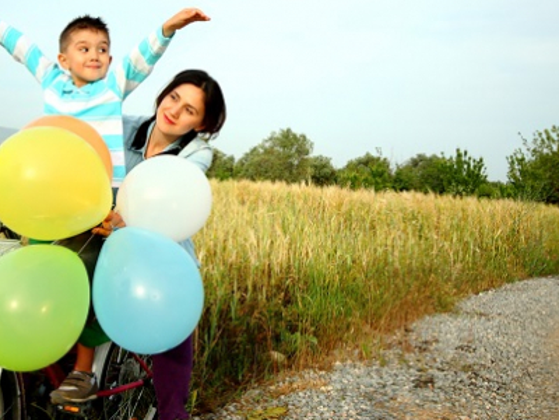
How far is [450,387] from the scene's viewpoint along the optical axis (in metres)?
3.75

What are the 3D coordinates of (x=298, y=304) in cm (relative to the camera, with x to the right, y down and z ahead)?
(14, 70, 428)

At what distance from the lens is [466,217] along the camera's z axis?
28.7ft

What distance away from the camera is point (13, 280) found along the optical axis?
1.44 m

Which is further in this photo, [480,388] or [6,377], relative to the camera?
[480,388]

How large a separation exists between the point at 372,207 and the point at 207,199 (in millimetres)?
6268

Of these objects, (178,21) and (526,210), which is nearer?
(178,21)

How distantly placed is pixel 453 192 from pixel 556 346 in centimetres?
921

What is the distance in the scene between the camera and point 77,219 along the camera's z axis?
1.57 metres

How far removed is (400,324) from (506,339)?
866 mm

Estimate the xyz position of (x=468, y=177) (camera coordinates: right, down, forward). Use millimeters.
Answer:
(4545, -794, 14219)

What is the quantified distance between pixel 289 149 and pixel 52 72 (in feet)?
134

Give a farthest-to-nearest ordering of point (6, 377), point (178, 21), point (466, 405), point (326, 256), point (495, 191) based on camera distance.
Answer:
point (495, 191) → point (326, 256) → point (466, 405) → point (178, 21) → point (6, 377)

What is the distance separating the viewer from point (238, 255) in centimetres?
426

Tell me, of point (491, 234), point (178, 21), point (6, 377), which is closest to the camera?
point (6, 377)

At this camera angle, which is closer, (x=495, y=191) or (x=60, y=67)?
(x=60, y=67)

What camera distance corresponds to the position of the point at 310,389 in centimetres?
348

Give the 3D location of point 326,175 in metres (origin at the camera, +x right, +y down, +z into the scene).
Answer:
(2.93, -2.18, 36.63)

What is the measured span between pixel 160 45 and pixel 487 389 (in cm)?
294

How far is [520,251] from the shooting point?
8519mm

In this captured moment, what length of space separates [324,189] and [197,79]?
24.2 ft

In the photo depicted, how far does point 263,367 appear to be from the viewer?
143 inches

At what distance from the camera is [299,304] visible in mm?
4046
